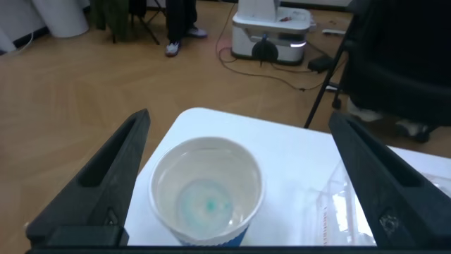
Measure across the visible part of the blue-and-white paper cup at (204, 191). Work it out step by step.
True size ≈ 7.1 cm
Opposite edges: (151, 191), (262, 191)
Size in the image = 262 - 151 = 111 px
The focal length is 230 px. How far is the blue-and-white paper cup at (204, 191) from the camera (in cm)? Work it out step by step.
Depth = focal length · true size / size in the image = 230 · 7.1 / 111 = 14.7 cm
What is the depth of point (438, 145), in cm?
117.6
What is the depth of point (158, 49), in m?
2.010
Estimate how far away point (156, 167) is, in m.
0.154
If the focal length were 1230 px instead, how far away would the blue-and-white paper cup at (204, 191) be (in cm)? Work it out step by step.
Depth = focal length · true size / size in the image = 1230 · 7.1 / 111 = 78.7 cm
